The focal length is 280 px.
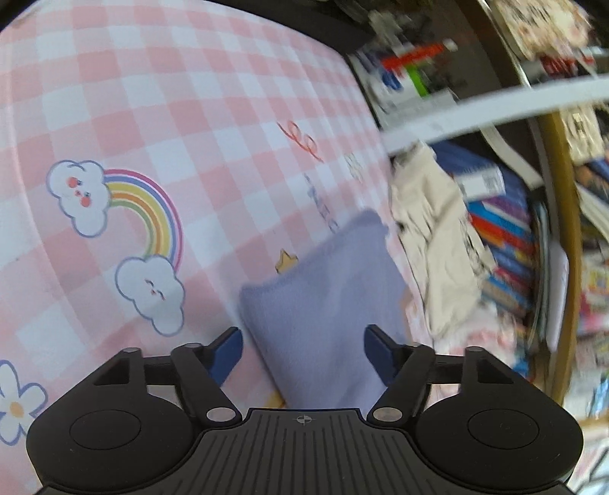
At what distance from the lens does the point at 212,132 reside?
166mm

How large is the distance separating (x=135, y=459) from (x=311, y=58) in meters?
0.408

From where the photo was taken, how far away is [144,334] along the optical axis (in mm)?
116

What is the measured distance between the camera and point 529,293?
47.0 centimetres

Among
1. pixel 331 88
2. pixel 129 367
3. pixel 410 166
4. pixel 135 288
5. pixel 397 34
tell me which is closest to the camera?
pixel 129 367

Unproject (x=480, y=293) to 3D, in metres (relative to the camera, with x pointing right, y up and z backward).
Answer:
(0.377, -0.066, -0.529)

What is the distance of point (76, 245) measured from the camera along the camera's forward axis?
95 millimetres

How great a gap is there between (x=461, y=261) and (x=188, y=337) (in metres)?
0.472

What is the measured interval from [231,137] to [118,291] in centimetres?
12.7

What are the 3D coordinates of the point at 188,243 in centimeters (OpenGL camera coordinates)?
(-6.3, 1.0, -14.5)

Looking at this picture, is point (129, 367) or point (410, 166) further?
point (410, 166)

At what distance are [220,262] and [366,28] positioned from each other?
46.9cm

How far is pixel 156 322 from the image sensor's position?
12.2 cm

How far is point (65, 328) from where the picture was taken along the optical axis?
3.37 inches

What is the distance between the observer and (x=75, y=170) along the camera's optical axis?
96 millimetres

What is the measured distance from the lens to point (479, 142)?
44.1cm

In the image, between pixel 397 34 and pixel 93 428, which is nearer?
pixel 93 428

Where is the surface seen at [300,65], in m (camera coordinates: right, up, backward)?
(-0.006, 0.230, -0.274)

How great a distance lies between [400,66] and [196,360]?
0.525 m

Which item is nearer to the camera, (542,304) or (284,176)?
(284,176)

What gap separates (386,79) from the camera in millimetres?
436

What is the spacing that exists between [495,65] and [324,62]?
0.454 meters

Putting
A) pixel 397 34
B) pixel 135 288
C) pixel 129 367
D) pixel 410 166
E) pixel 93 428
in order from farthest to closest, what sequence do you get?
1. pixel 397 34
2. pixel 410 166
3. pixel 135 288
4. pixel 129 367
5. pixel 93 428
